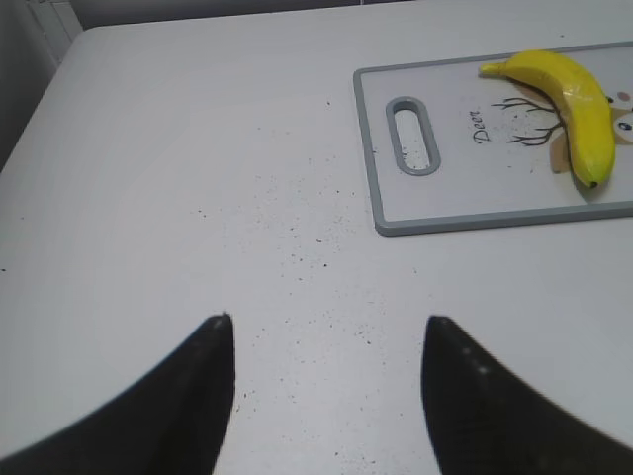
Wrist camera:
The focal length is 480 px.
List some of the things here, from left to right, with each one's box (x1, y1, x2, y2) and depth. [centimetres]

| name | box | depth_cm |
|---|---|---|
| gray cutting board | [354, 43, 633, 236] | 44.4 |
| yellow banana | [480, 50, 615, 188] | 43.7 |

